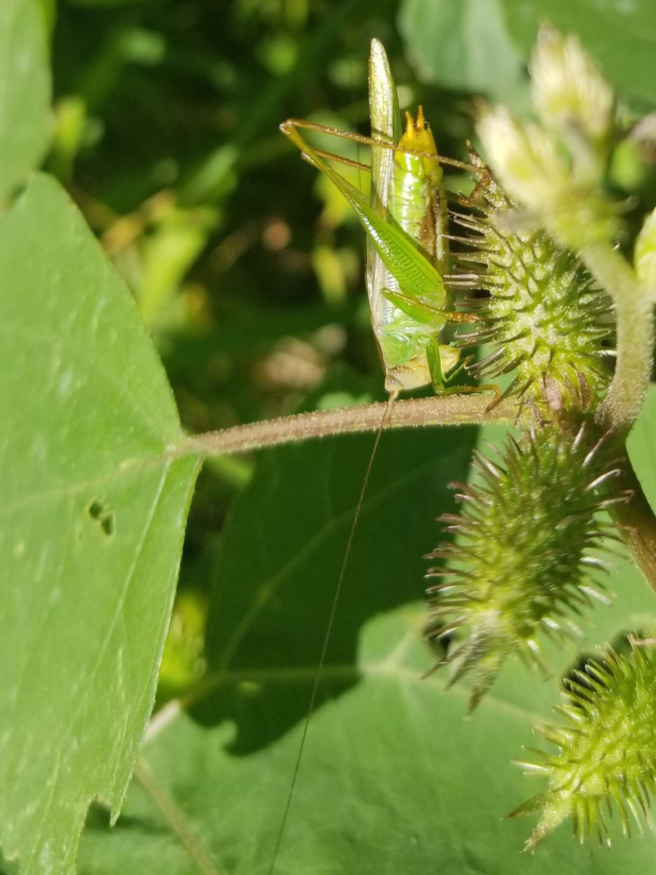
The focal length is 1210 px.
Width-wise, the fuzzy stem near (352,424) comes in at 2 mm.
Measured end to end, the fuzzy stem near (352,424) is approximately 27 mm.
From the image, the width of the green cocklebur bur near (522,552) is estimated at 13 mm.
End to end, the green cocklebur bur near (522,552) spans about 21 mm.
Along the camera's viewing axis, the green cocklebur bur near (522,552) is 83 mm out.
